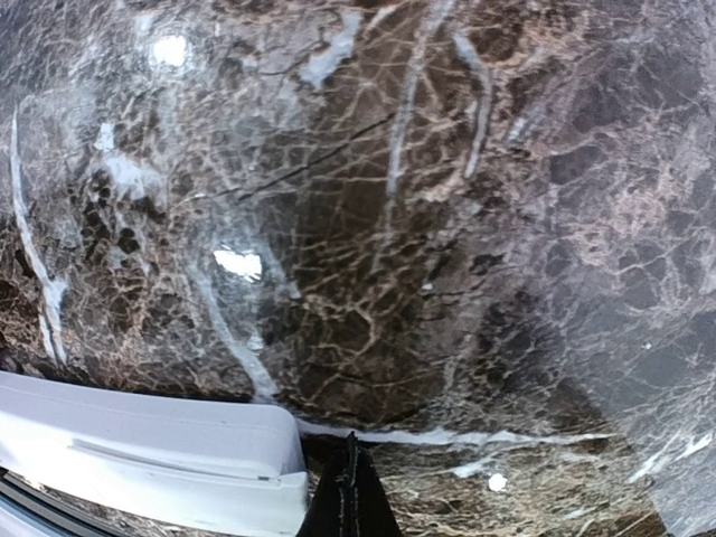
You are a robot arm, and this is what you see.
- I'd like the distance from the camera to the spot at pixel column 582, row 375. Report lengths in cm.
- 8 centimeters
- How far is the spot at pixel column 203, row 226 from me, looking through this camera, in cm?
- 7 centimeters
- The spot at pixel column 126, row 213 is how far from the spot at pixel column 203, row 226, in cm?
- 2 centimeters
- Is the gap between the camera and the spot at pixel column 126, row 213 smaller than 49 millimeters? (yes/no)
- no
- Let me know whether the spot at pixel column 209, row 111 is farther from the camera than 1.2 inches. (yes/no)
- yes
